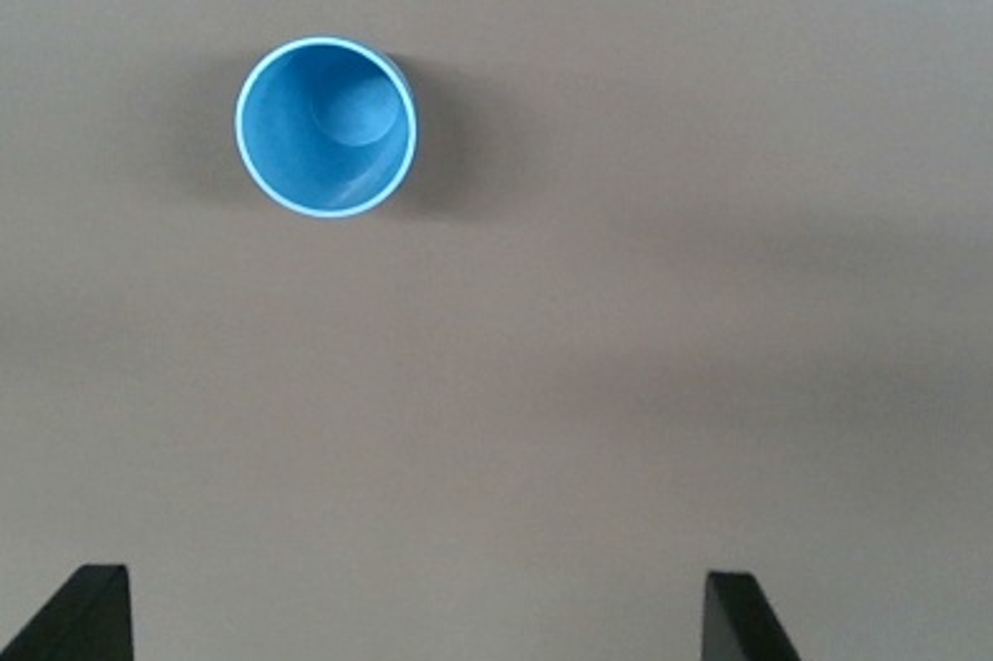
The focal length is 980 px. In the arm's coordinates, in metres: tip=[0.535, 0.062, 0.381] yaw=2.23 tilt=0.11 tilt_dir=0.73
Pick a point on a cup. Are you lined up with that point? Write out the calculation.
Cup: at (328, 127)
Going straight down, the gripper lands at: (458, 187)
Error right in the image ~ -0.069 m
Error up in the image ~ 0.035 m
Image right, in the arm's axes = (cos(yaw), sin(yaw)) = (cos(2.23), sin(2.23)) = (-0.612, 0.790)
Image up, in the arm's axes = (-sin(yaw), cos(yaw)) = (-0.790, -0.612)
Move = error right * image right + error up * image up = -0.069 * (-0.612, 0.790) + 0.035 * (-0.790, -0.612) = (0.015, -0.076) m
Goal = tip + move = (0.535, 0.062) + (0.015, -0.076) = (0.550, -0.014) m
Length of the move = sqrt(0.015**2 + (-0.076)**2) = 0.077 m
Lined up (within 0.02 m)? 0.077 >= 0.02, so no
